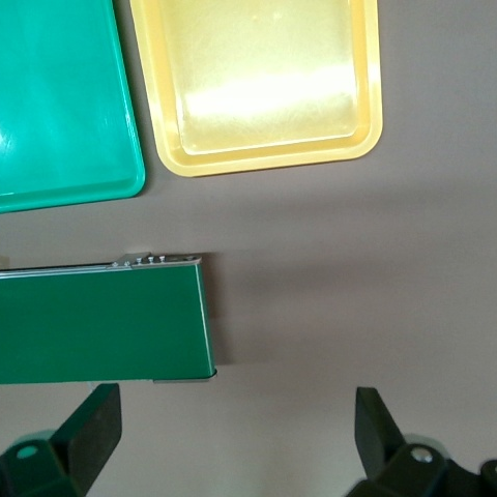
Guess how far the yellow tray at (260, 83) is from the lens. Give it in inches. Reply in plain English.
It's roughly 18.6 inches from the lens.

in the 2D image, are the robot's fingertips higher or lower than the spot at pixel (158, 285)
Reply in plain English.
The robot's fingertips are lower in the 2D image.

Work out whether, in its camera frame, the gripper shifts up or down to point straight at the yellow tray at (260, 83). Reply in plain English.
The answer is up.

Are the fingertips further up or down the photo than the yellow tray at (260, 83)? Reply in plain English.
The fingertips are further down in the photo.

